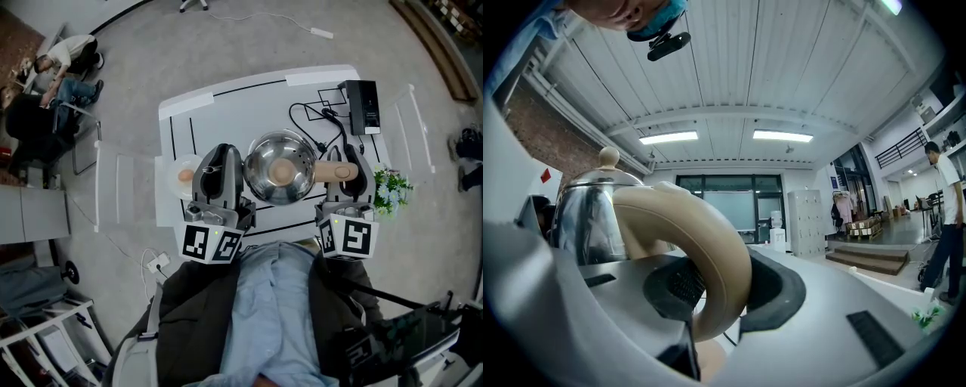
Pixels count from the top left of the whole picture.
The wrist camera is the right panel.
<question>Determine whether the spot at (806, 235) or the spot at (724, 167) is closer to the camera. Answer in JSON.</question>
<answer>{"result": "spot at (806, 235)"}</answer>
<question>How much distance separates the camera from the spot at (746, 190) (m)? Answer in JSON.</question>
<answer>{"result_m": 3.65}</answer>
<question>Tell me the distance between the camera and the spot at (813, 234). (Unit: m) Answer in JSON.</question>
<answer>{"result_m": 2.48}</answer>
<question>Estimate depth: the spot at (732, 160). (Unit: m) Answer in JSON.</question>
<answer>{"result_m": 3.47}</answer>
